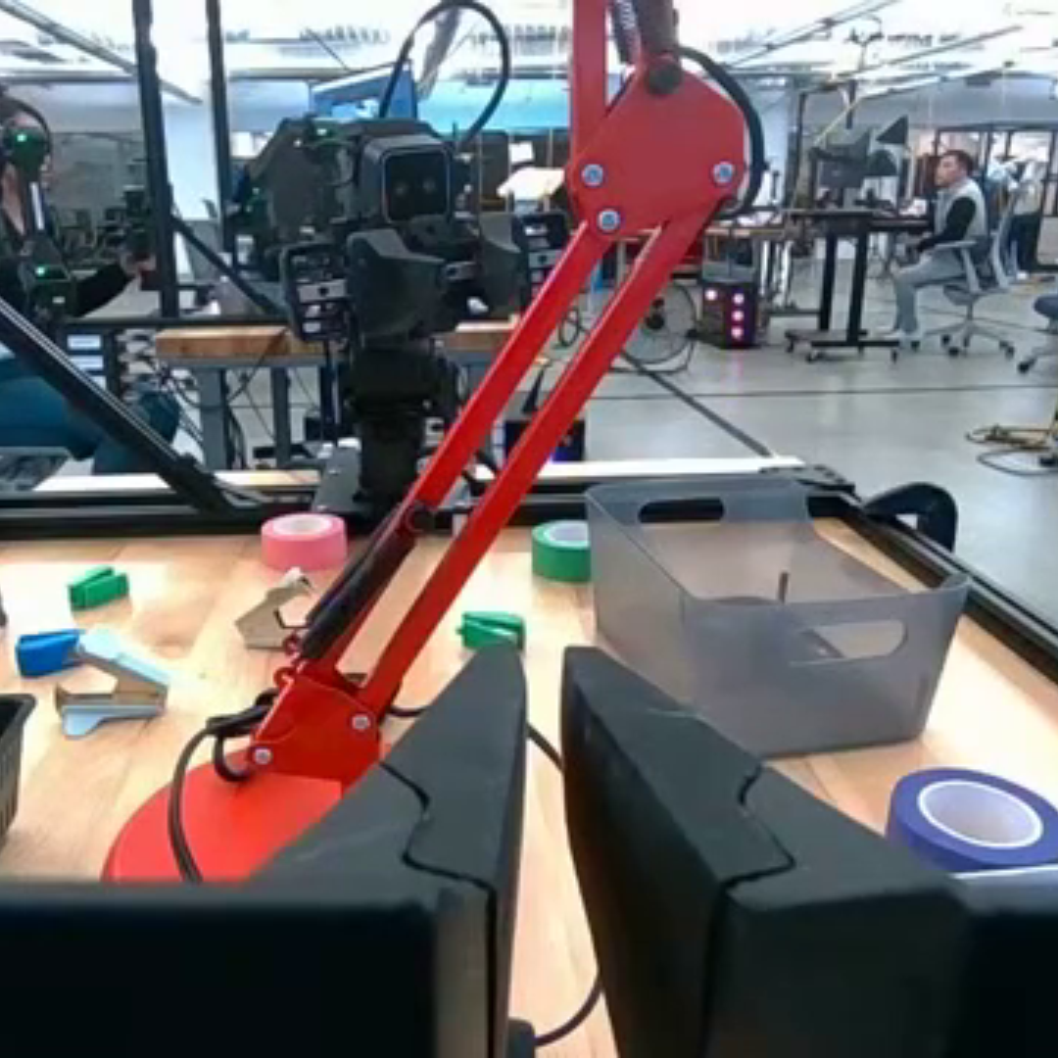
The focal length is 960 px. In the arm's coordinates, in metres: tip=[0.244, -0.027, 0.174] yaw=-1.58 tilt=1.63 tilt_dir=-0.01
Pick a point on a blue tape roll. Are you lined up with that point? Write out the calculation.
Blue tape roll: pixel (968, 818)
Spot straight below the gripper: below the image
Gap right in the image ≈ 0.182 m
Gap up in the image ≈ 0.219 m
Image right, in the arm's axes = (cos(yaw), sin(yaw)) = (cos(-1.58), sin(-1.58)) = (-0.009, -1.000)
Image up, in the arm's axes = (-sin(yaw), cos(yaw)) = (1.000, -0.009)
Move = gap right × image right + gap up × image up = 0.182 × (-0.009, -1.000) + 0.219 × (1.000, -0.009) = (0.217, -0.184) m
Target = tip + move = (0.244, -0.027) + (0.217, -0.184) = (0.461, -0.211) m
Length of the move = √(0.217² + (-0.184)²) = 0.285 m
Lined up (within 0.02 m)? 0.285 ≥ 0.02, so no
